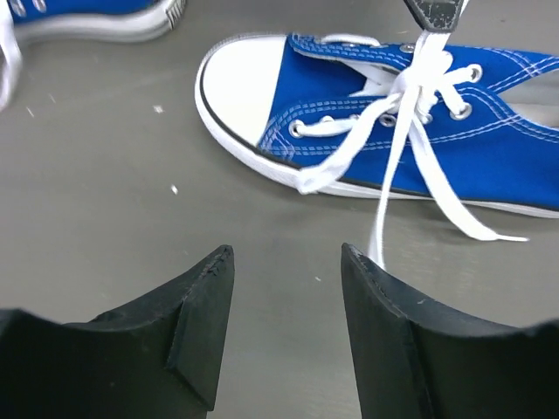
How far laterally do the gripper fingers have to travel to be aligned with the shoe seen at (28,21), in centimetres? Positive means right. -19.1
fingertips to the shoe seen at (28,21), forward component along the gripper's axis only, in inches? 7.2
